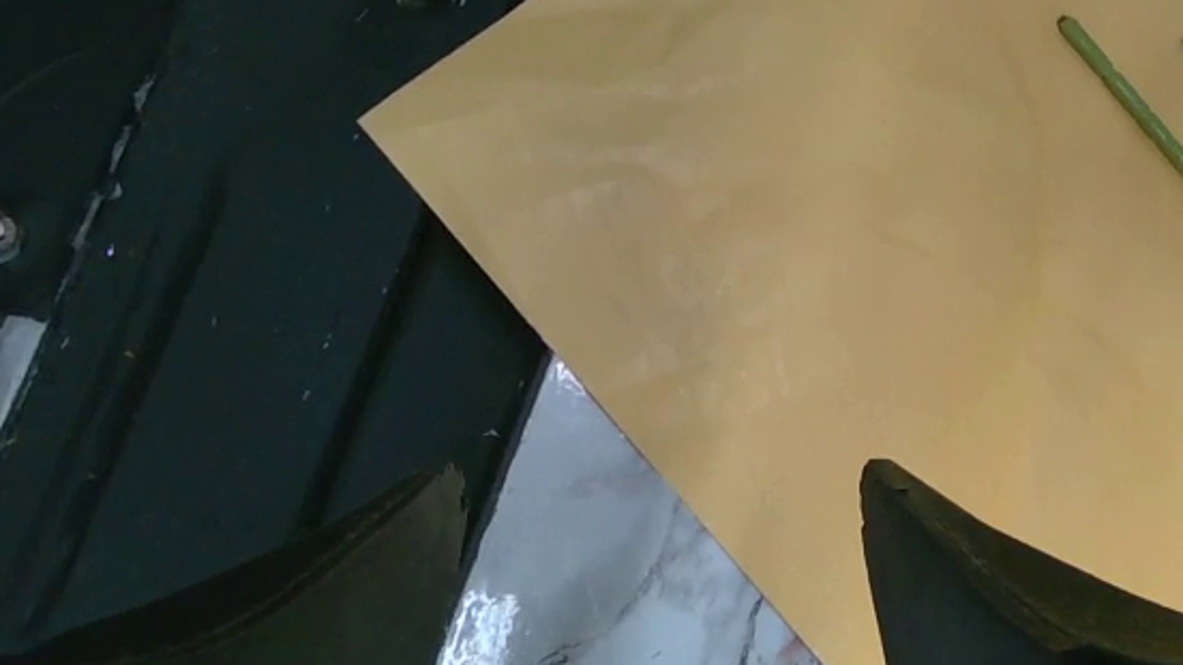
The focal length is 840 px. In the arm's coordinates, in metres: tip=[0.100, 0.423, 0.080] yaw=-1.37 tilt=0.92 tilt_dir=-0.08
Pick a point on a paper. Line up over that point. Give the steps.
Paper: at (787, 164)
Where the gripper would land: (576, 450)
Offset right in the picture ~ 0.058 m
Offset up in the picture ~ 0.075 m
Picture right, in the arm's axes = (cos(yaw), sin(yaw)) = (cos(-1.37), sin(-1.37)) = (0.199, -0.980)
Picture up, in the arm's axes = (-sin(yaw), cos(yaw)) = (0.980, 0.199)
Move = offset right * picture right + offset up * picture up = 0.058 * (0.199, -0.980) + 0.075 * (0.980, 0.199) = (0.085, -0.042) m
Target = tip + move = (0.100, 0.423) + (0.085, -0.042) = (0.185, 0.381) m
Distance to move = sqrt(0.085**2 + (-0.042)**2) = 0.095 m
Lined up already (within 0.02 m)? 0.095 >= 0.02, so no
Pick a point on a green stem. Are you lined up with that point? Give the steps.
Green stem: at (1074, 33)
Where the gripper would land: (576, 450)
Offset right in the picture ~ 0.154 m
Offset up in the picture ~ 0.122 m
Picture right, in the arm's axes = (cos(yaw), sin(yaw)) = (cos(-1.37), sin(-1.37)) = (0.199, -0.980)
Picture up, in the arm's axes = (-sin(yaw), cos(yaw)) = (0.980, 0.199)
Move = offset right * picture right + offset up * picture up = 0.154 * (0.199, -0.980) + 0.122 * (0.980, 0.199) = (0.150, -0.127) m
Target = tip + move = (0.100, 0.423) + (0.150, -0.127) = (0.250, 0.296) m
Distance to move = sqrt(0.150**2 + (-0.127)**2) = 0.197 m
Lined up (within 0.02 m)? 0.197 >= 0.02, so no
